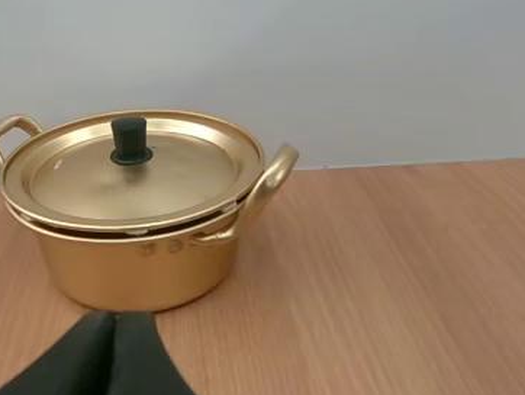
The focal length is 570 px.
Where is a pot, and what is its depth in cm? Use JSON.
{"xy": [138, 201], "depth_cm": 32.0}
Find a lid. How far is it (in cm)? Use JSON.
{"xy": [129, 172], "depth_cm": 35.2}
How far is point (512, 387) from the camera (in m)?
0.280
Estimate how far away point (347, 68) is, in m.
0.458
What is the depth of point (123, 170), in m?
0.354
